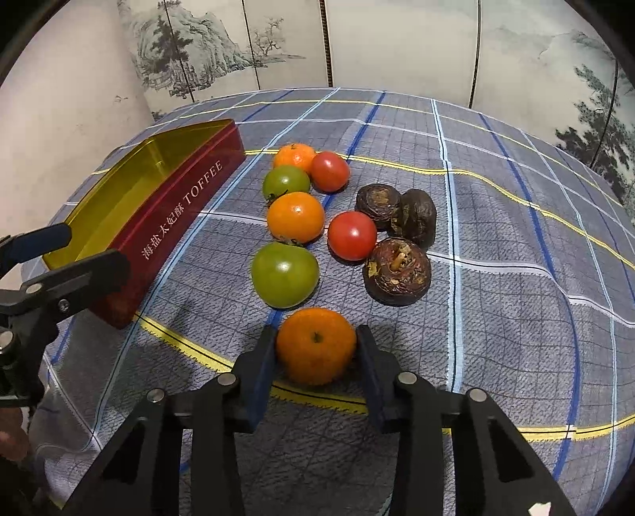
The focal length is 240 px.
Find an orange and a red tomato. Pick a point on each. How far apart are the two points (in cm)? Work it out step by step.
Orange: at (316, 341), depth ≈ 9.9 cm
Red tomato: at (351, 233), depth ≈ 13.9 cm
Offset in the image plane ≈ 5.4 cm
Depth offset = 13.9 - 9.9 = 4.0 cm
Total distance = sqrt(offset in the image plane^2 + depth offset^2) = sqrt(5.4^2 + 4.0^2) = 6.7 cm
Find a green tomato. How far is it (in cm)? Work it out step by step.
Location: (285, 273)
Opposite edges: (251, 275), (318, 275)
Span in the image = 318 - 251 = 67 px
Physical span ≈ 3.6 cm
Depth = focal length * physical span / span in the image = 240 * 3.6 / 67 = 12.9 cm
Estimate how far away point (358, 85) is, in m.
0.662
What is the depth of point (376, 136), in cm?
26.2
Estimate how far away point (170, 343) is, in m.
0.132
